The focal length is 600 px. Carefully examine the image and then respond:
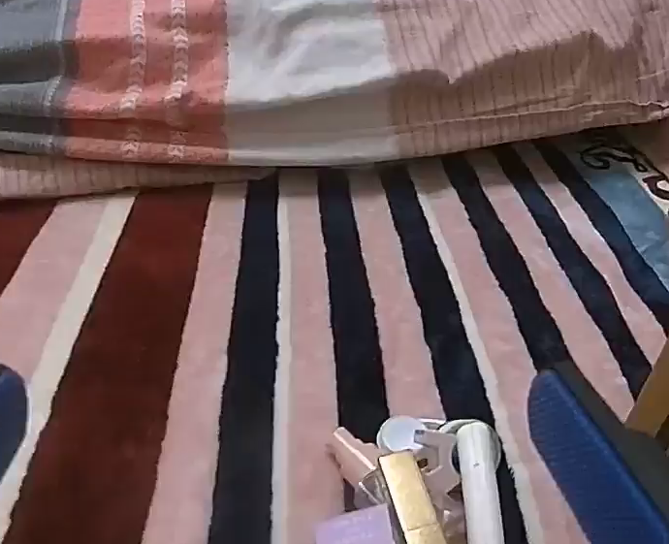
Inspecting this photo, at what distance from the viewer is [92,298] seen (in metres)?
0.423

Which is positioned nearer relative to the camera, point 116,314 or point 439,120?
point 116,314

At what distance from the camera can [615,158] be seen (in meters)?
0.655

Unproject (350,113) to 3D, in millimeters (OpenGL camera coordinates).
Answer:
(16, 149, -551)

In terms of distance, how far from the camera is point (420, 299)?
45.3 cm

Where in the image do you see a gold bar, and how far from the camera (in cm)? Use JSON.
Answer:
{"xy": [423, 537], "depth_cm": 25.5}

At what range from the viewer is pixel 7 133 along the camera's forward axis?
48.9 centimetres

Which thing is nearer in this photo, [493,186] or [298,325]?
[298,325]

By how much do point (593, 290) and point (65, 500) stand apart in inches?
16.38

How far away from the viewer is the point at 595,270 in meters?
0.488

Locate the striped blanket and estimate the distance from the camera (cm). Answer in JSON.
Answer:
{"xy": [137, 334], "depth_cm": 39.7}

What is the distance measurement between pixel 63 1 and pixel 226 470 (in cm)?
48.4

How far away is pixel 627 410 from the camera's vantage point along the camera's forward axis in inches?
14.15

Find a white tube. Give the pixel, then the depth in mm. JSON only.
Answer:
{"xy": [481, 498], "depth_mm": 275}

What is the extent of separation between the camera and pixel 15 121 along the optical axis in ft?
1.611

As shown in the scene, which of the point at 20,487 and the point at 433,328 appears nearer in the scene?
the point at 20,487

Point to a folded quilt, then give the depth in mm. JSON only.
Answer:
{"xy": [234, 33], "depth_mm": 543}

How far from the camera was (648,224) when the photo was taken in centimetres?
55.0

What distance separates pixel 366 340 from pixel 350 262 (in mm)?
93

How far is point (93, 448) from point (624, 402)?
0.338 metres

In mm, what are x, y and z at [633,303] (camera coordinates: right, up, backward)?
(250, -32, -453)
